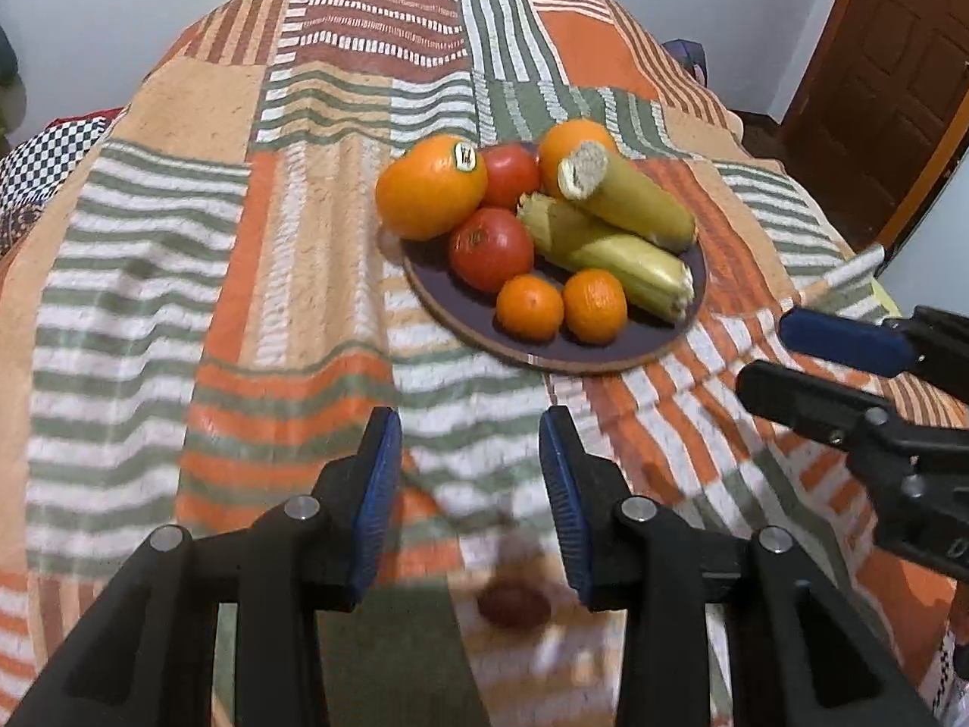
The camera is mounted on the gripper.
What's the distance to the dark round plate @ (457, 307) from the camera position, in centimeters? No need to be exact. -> 24 centimeters.
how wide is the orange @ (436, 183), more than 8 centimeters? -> No.
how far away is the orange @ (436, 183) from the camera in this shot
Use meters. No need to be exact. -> 0.23 meters.
